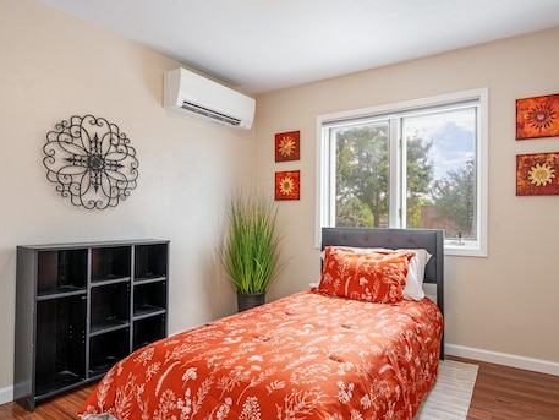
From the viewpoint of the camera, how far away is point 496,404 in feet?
7.04

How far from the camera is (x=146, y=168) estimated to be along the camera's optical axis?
10.4 feet

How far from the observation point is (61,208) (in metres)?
2.65

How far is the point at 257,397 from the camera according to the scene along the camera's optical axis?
1302mm

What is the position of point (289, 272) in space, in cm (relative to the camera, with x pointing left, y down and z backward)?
(-12, 68, -394)

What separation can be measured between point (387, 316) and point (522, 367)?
1.38 m

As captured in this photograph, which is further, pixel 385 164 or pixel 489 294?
pixel 385 164

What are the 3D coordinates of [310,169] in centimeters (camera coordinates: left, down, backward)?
(-33, -42, -386)

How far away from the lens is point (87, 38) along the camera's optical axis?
2.81 metres

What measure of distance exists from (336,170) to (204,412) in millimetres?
2872

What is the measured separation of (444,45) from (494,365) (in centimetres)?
260

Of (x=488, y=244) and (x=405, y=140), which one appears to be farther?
(x=405, y=140)

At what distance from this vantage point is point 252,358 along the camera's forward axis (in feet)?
5.13

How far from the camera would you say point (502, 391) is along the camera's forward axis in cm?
232

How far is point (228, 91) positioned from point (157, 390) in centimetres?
284

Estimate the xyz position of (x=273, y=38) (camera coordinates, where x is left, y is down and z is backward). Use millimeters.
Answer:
(40, -1358, -2952)

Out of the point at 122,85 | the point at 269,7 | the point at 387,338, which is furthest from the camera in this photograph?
the point at 122,85

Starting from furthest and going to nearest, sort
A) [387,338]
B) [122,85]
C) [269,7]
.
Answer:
[122,85] > [269,7] > [387,338]

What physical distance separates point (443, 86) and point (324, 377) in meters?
2.72

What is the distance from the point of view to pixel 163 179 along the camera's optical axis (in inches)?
131

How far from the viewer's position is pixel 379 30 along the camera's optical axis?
9.02 feet

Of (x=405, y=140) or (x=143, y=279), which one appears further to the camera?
(x=405, y=140)

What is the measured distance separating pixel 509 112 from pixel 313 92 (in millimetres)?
1854
